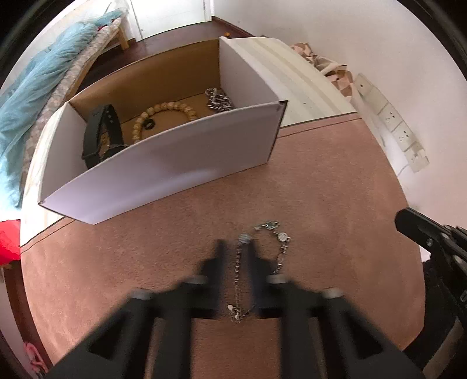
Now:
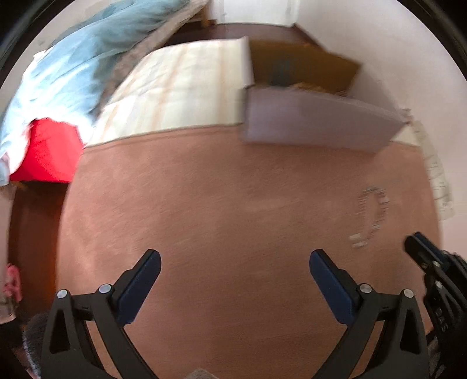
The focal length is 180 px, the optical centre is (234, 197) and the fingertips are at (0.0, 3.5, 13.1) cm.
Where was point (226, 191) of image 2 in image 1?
[92, 281]
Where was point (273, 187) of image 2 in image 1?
[120, 271]
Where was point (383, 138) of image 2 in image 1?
[258, 143]
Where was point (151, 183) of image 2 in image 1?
[56, 279]
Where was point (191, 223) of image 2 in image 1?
[83, 311]
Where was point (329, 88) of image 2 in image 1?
[192, 92]
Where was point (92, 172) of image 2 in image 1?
[29, 271]
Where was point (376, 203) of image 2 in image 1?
[270, 248]
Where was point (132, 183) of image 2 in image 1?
[48, 279]
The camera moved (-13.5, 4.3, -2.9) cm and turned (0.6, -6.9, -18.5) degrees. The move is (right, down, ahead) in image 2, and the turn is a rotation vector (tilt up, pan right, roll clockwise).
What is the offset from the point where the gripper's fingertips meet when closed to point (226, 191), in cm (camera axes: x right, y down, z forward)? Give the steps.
In image 1: (92, 281)
Lens distortion: too large to triangulate
Depth ≈ 16.2 cm
Right of the camera = (x − centre x) × depth / focal length = (226 − 234) × 16.2 / 180 = -0.7 cm
Down from the camera = (y − centre y) × depth / focal length = (191 − 197) × 16.2 / 180 = -0.5 cm
From the fingertips = (right, down, depth) − fingertips = (-0.7, -0.5, 16.2) − (0.0, 3.5, 13.1) = (-0.7, -4.0, 3.1) cm
Between the fingers? no
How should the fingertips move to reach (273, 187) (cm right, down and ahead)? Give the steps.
In image 1: (120, 271)
Lens distortion: too large to triangulate
Depth ≈ 16.3 cm
Right of the camera = (x − centre x) × depth / focal length = (273 − 234) × 16.3 / 180 = 3.5 cm
Down from the camera = (y − centre y) × depth / focal length = (187 − 197) × 16.3 / 180 = -0.9 cm
From the fingertips = (right, down, depth) − fingertips = (3.5, -0.9, 16.3) − (0.0, 3.5, 13.1) = (3.5, -4.4, 3.2) cm
Between the fingers? no
